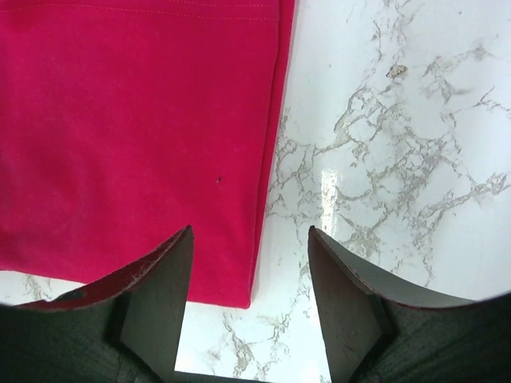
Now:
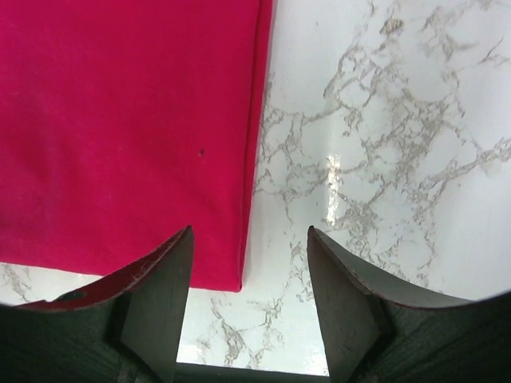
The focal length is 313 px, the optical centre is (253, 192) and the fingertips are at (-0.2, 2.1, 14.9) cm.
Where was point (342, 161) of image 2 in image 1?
[349, 189]
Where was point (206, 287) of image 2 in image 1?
[218, 303]
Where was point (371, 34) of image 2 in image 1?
[378, 77]
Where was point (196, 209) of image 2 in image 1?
[212, 230]
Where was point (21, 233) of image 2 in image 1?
[46, 247]
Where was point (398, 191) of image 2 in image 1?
[400, 218]
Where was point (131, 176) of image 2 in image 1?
[153, 199]
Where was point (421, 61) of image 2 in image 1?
[422, 103]
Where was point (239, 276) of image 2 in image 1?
[249, 292]
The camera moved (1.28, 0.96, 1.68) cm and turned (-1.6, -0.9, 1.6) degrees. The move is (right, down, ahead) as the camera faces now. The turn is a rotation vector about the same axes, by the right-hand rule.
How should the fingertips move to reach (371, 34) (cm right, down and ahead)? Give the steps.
Same point in image 1: (378, 77)
Lens distortion: small
Corrected for the turn = (378, 77) rotated by (1.6, 0.9, -1.6) degrees = (382, 63)
Disparity in y = 63 - 34 = 29 px
Pixels from centre = 63 - 192 = -129 px
Depth = (focal length · move down - pixels from centre · move ahead) / disparity = (313 · 0.96 - (-129) · 1.68) / 29 = (300.48 - (-216.72)) / 29 = 517.2 / 29 = 17.8 cm
Right of the camera = (x - centre x) · depth / focal length = (371 - 253) · 17.8 / 313 = 6.7 cm
Down from the camera = (y - centre y) · depth / focal length = (34 - 192) · 17.8 / 313 = -9.0 cm
Offset = (right, down, depth) - fingertips = (6.7, -9.0, 17.8) - (-0.2, 2.1, 14.9) = (6.9, -11.1, 2.9) cm
Between the fingers? no
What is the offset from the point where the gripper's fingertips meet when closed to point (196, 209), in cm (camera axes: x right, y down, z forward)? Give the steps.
Same point in image 1: (212, 230)
Lens distortion: small
Corrected for the turn = (212, 230) rotated by (1.6, 0.9, -1.6) degrees = (218, 222)
Disparity in x = 218 - 196 = 22 px
Pixels from centre = 218 - 253 = -35 px
Depth = (focal length · move right - pixels from centre · move ahead) / disparity = (313 · 1.28 - (-35) · 1.68) / 22 = (400.64 - (-58.8)) / 22 = 459.44 / 22 = 20.9 cm
Right of the camera = (x - centre x) · depth / focal length = (196 - 253) · 20.9 / 313 = -3.8 cm
Down from the camera = (y - centre y) · depth / focal length = (209 - 192) · 20.9 / 313 = 1.1 cm
Offset = (right, down, depth) - fingertips = (-3.8, 1.1, 20.9) - (-0.2, 2.1, 14.9) = (-3.6, -1.0, 6.0) cm
Between the fingers? no
